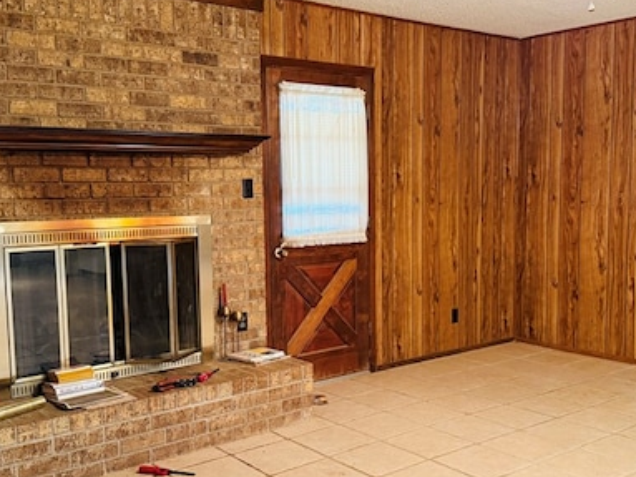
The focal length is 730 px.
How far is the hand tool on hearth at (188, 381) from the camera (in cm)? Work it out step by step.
Edges: (151, 388), (216, 373)
Actual size ≈ 34.4 cm
Size in pixels = √((216 - 151)² + (388 - 373)²) = 67 px
Distance = focal length · actual size / size in pixels = 730 · 34.4 / 67 = 374.8 cm
